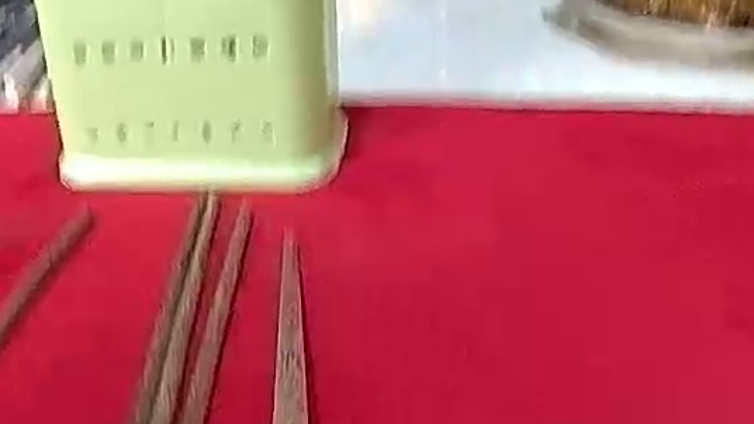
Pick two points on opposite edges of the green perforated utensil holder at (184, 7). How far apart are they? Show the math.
Physical span ≈ 13.8 cm
Edges: (42, 43), (333, 26)
Span in pixels = √((333 − 42)² + (43 − 26)²) = 291 px
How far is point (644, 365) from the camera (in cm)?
27.8
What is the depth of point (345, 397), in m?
0.279
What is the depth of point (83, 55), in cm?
39.5
